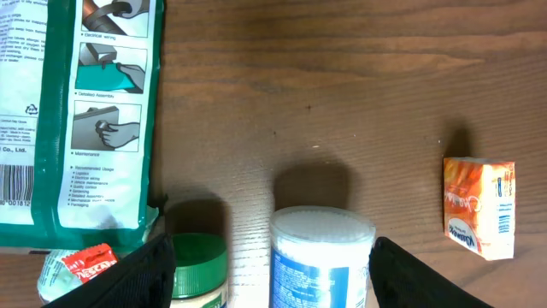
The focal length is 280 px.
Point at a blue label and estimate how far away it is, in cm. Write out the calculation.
Position in the image: (308, 287)
Endpoints: (271, 278), (347, 279)
Apparent size = √((347 - 271)² + (279 - 278)²) = 76 px
Real size ≈ 5.4 cm
Distance = focal length · real size / apparent size = 280 · 5.4 / 76 = 19.9 cm
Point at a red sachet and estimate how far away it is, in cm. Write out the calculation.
Position in the image: (86, 263)
Endpoints: (71, 272), (110, 247)
Apparent size = √((110 - 71)² + (272 - 247)²) = 46 px
Real size ≈ 3.6 cm
Distance = focal length · real size / apparent size = 280 · 3.6 / 46 = 21.9 cm
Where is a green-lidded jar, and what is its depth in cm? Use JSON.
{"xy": [200, 286], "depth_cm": 19.5}
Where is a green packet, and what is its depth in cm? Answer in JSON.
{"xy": [80, 44], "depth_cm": 21.8}
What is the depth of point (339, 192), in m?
0.253
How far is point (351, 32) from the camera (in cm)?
24.1
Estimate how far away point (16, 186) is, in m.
0.212
